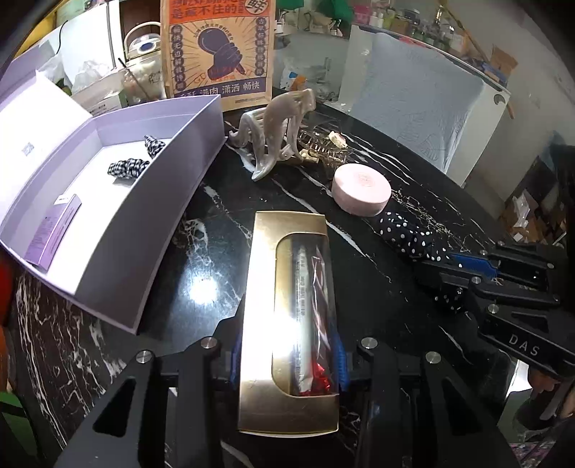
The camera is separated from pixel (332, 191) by 17.4cm.
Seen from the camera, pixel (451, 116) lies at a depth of 49.3cm.
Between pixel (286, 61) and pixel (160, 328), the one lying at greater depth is pixel (286, 61).
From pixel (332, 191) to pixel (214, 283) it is 11.5cm.
